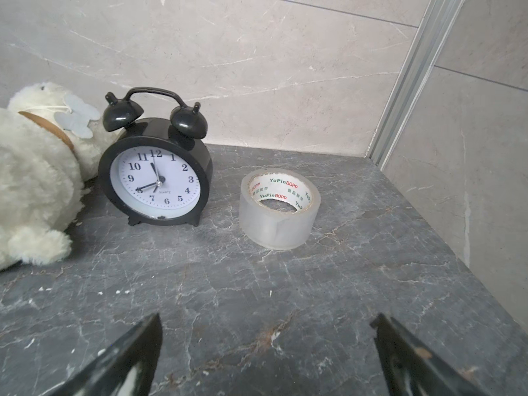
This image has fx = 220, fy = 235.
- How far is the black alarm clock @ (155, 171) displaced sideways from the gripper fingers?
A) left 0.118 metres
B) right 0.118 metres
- A)
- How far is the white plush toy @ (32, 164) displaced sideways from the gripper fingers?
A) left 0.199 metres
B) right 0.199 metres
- A)
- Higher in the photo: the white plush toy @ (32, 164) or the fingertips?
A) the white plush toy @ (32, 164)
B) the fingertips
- A)
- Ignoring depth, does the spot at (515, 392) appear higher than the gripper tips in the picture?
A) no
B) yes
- A)
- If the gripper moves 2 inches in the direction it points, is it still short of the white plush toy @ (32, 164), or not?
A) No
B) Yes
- B)
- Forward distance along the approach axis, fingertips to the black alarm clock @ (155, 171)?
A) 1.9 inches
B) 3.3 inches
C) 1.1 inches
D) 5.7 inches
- D)
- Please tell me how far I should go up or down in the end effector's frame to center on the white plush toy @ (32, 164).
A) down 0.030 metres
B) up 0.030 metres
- B)
